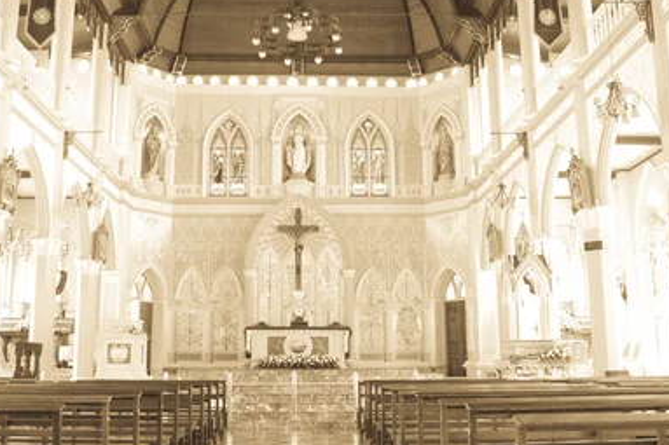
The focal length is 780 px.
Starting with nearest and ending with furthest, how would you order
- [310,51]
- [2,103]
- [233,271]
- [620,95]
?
[620,95] < [2,103] < [310,51] < [233,271]

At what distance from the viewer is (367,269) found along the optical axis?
26.0 metres

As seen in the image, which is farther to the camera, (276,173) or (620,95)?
(276,173)

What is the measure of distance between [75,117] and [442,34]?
1270 cm

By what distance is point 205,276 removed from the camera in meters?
25.8

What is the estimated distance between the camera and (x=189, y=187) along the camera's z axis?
26.4 meters

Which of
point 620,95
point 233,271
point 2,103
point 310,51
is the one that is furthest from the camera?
point 233,271

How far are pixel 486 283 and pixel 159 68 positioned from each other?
1301 cm

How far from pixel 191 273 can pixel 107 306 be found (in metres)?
3.29

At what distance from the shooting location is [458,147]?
85.5 feet

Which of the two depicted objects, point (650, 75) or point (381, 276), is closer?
point (650, 75)

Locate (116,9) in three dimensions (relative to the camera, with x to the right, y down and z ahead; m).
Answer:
(-6.48, -6.33, 22.95)

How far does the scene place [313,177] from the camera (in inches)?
1056

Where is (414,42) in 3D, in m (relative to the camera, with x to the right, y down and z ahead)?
(2.81, -6.31, 27.49)

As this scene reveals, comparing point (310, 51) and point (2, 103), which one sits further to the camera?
point (310, 51)

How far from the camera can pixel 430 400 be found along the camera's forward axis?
6.23m

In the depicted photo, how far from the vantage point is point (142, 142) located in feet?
84.5

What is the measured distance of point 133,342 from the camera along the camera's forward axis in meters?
18.3

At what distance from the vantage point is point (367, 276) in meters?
26.0

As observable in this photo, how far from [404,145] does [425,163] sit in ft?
3.23

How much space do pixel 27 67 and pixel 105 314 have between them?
9353 millimetres

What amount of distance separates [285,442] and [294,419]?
324 centimetres

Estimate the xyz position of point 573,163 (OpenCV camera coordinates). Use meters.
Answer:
(4.58, -1.14, 15.15)
